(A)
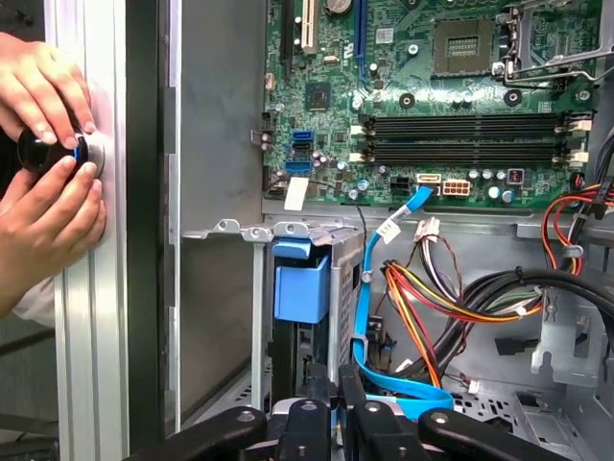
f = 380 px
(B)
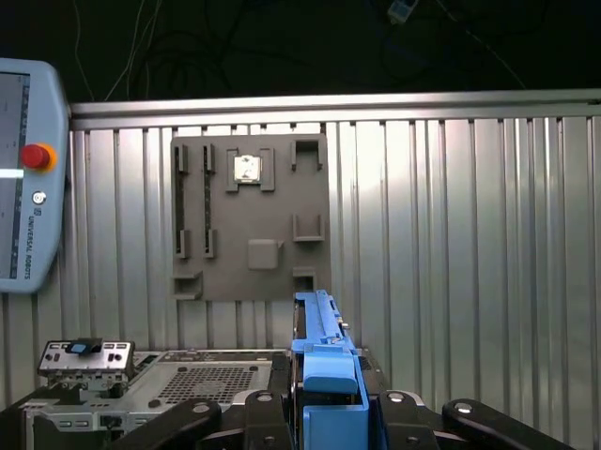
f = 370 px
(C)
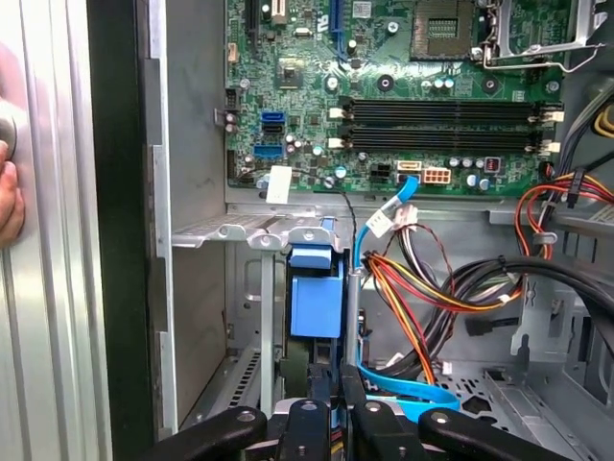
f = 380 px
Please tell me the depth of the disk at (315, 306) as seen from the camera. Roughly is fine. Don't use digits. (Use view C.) Sixteen centimetres.
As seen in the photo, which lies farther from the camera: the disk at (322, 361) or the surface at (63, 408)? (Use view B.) The surface at (63, 408).
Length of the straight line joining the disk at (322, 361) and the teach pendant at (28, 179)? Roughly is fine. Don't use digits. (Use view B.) Forty-nine centimetres.
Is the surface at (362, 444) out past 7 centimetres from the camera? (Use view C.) Yes.
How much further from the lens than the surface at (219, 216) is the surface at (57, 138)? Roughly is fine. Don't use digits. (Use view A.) Nine centimetres.
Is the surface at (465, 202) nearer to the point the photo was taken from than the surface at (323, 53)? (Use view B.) Yes.
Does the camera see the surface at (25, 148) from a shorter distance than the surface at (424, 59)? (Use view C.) No.
